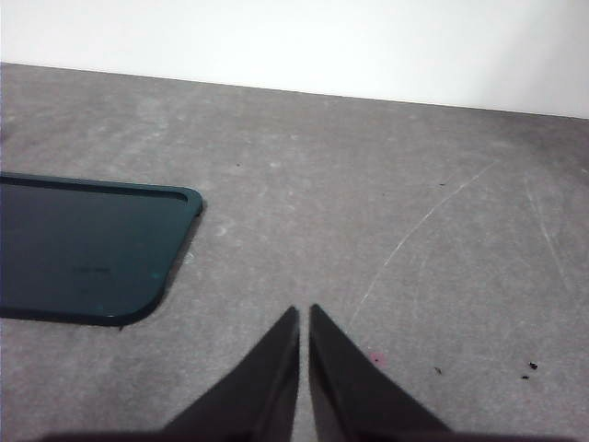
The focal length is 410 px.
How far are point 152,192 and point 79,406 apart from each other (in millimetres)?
208

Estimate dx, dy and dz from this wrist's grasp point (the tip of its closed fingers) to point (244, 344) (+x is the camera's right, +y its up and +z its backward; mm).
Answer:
(-36, -47, -131)

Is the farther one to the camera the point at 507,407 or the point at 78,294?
the point at 78,294

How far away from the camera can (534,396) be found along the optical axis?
0.789 ft

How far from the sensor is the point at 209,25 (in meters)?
0.639

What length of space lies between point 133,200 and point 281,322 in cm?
30.4

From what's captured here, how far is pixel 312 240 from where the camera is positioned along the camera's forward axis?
34.9 cm

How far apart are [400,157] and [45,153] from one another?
0.395 m

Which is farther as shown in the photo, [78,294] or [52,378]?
[78,294]

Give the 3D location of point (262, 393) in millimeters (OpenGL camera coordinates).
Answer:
(-7, -32, -76)

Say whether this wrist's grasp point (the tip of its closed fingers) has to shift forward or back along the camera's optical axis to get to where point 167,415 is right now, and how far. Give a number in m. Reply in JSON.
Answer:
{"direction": "forward", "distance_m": 0.090}

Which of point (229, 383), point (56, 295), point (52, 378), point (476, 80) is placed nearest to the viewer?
point (229, 383)

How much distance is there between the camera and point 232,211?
37.6 cm

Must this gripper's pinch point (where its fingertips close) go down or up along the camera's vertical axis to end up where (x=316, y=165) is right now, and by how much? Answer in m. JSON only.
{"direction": "up", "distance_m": 0.092}

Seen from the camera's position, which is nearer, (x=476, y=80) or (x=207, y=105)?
(x=207, y=105)

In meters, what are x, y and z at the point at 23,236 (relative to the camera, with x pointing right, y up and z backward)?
(-0.212, -0.012, -0.317)

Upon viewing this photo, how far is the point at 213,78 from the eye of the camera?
26.89 inches

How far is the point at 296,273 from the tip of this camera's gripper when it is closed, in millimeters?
191

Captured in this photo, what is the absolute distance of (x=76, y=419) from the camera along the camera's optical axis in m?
0.207

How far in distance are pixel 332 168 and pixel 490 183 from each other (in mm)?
177

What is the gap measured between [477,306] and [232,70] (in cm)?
53.9

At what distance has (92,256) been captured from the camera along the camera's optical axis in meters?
0.305

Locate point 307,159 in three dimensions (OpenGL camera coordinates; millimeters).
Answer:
(7, 70, -481)

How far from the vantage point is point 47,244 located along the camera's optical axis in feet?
1.025

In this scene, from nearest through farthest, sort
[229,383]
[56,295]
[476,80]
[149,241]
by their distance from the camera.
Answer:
[229,383], [56,295], [149,241], [476,80]

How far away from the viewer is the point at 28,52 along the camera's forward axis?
0.674 m

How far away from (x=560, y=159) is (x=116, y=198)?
0.531 metres
